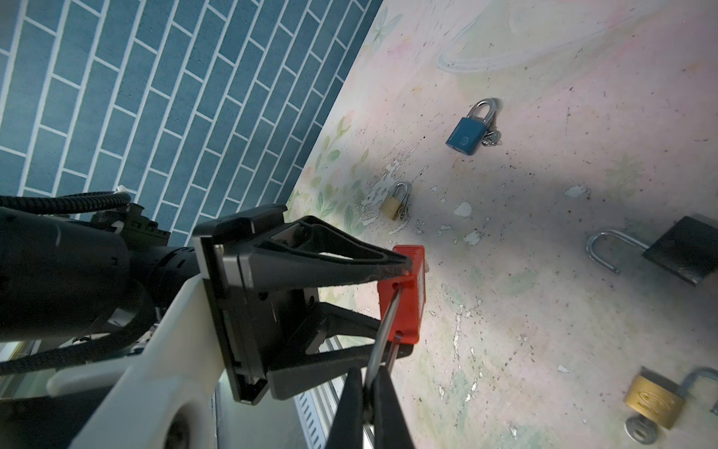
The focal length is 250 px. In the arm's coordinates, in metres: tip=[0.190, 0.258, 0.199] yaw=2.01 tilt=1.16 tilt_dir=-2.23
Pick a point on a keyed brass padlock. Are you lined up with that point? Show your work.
Keyed brass padlock: pixel (653, 401)
Going straight down, the gripper lands at: (525, 377)
Gap right in the picture ≈ 0.071 m
Gap up in the picture ≈ -0.013 m
Picture right, in the arm's axes = (cos(yaw), sin(yaw)) = (cos(2.01), sin(2.01)) = (-0.425, 0.905)
Picture up, in the arm's axes = (-sin(yaw), cos(yaw)) = (-0.905, -0.425)
Move = gap right * picture right + gap up * picture up = 0.071 * (-0.425, 0.905) + (-0.013) * (-0.905, -0.425) = (-0.018, 0.070) m
Target = tip + move = (0.190, 0.258) + (-0.018, 0.070) = (0.172, 0.328) m
Length of the move = sqrt((-0.018)^2 + 0.070^2) = 0.072 m
Lined up (within 0.02 m)? 0.072 >= 0.02, so no
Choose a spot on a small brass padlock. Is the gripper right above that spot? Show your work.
Small brass padlock: pixel (395, 202)
Going straight down, the gripper lands at: (525, 377)
Gap right in the picture ≈ -0.106 m
Gap up in the picture ≈ 0.209 m
Picture right, in the arm's axes = (cos(yaw), sin(yaw)) = (cos(2.01), sin(2.01)) = (-0.425, 0.905)
Picture up, in the arm's axes = (-sin(yaw), cos(yaw)) = (-0.905, -0.425)
Move = gap right * picture right + gap up * picture up = -0.106 * (-0.425, 0.905) + 0.209 * (-0.905, -0.425) = (-0.144, -0.185) m
Target = tip + move = (0.190, 0.258) + (-0.144, -0.185) = (0.046, 0.073) m
Length of the move = sqrt((-0.144)^2 + (-0.185)^2) = 0.234 m
Lined up (within 0.02 m)? 0.234 >= 0.02, so no
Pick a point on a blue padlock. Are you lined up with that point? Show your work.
Blue padlock: pixel (466, 135)
Going straight down, the gripper lands at: (525, 377)
Gap right in the picture ≈ 0.010 m (measured in the arm's xy plane; from this camera angle, the point appears left of the landing spot)
Gap up in the picture ≈ 0.238 m
Picture right, in the arm's axes = (cos(yaw), sin(yaw)) = (cos(2.01), sin(2.01)) = (-0.425, 0.905)
Picture up, in the arm's axes = (-sin(yaw), cos(yaw)) = (-0.905, -0.425)
Move = gap right * picture right + gap up * picture up = 0.010 * (-0.425, 0.905) + 0.238 * (-0.905, -0.425) = (-0.220, -0.092) m
Target = tip + move = (0.190, 0.258) + (-0.220, -0.092) = (-0.030, 0.166) m
Length of the move = sqrt((-0.220)^2 + (-0.092)^2) = 0.238 m
Lined up (within 0.02 m)? 0.238 >= 0.02, so no
